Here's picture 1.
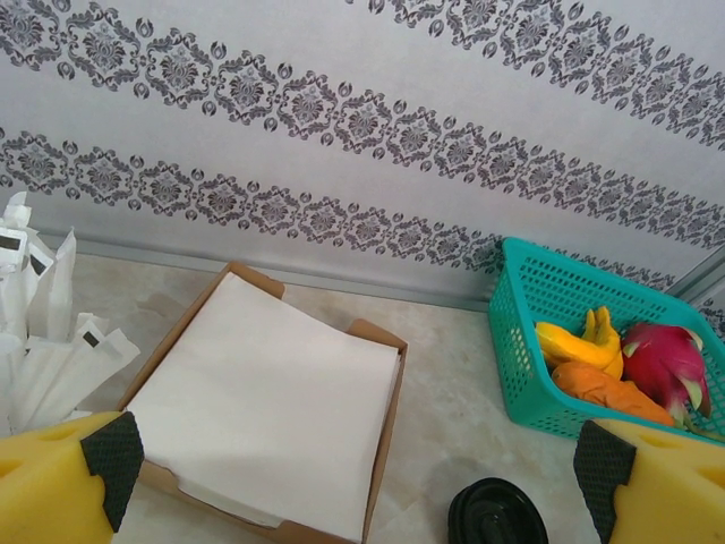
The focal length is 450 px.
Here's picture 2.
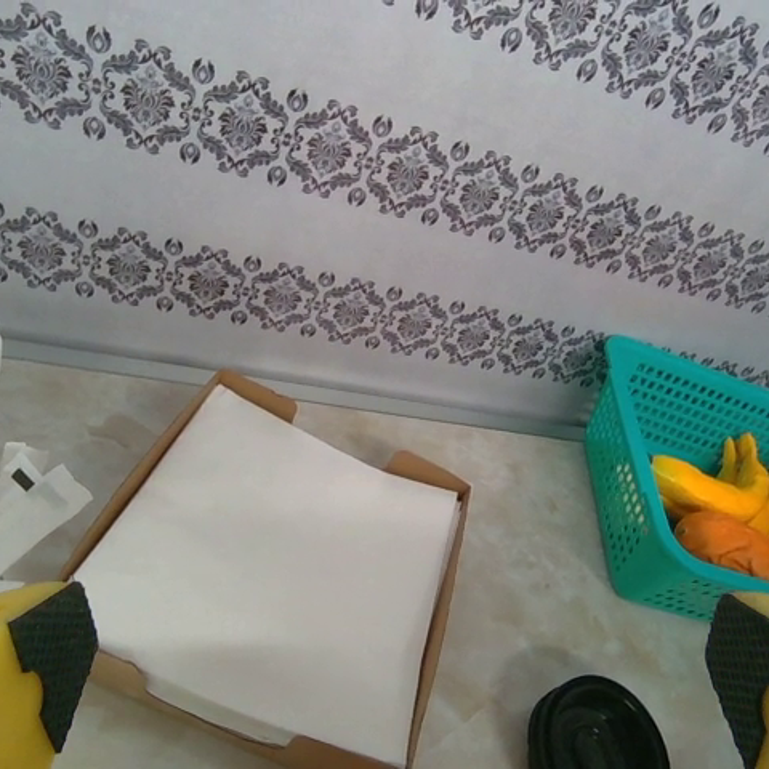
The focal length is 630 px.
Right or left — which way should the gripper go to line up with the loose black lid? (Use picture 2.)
Right
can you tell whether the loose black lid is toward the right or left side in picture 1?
Right
